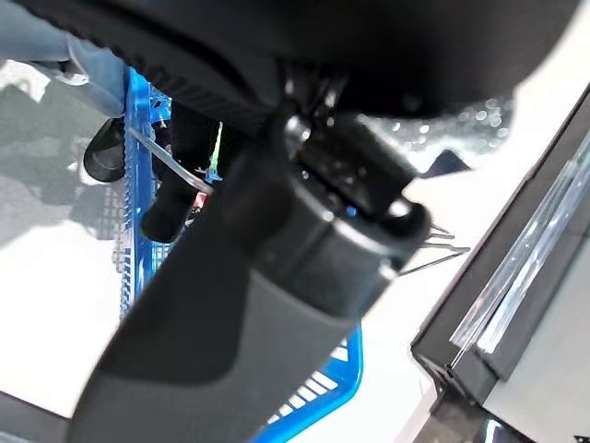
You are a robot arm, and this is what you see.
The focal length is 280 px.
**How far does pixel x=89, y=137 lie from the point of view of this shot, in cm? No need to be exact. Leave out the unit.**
44

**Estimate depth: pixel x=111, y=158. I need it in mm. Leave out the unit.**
428

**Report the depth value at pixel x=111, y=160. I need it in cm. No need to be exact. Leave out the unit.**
43

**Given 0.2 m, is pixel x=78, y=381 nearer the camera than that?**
nope

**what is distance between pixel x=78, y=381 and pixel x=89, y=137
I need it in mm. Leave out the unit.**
419

